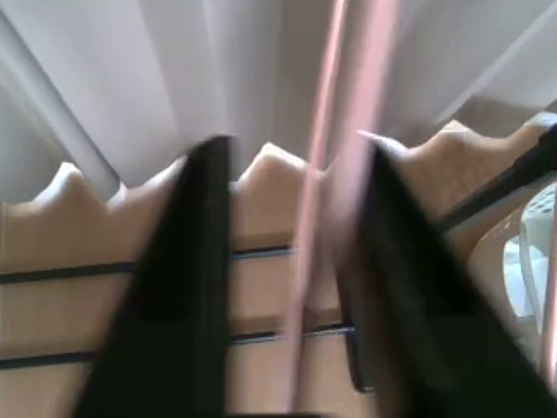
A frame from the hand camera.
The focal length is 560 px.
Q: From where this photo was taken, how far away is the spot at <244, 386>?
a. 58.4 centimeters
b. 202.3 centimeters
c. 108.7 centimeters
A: c
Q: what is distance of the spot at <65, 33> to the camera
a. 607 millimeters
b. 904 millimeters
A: a
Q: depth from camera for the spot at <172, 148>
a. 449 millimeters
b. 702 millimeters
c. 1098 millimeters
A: c
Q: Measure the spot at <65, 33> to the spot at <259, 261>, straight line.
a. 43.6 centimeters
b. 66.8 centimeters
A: b
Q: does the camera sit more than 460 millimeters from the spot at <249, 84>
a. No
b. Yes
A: b
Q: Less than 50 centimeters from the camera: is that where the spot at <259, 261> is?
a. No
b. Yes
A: a
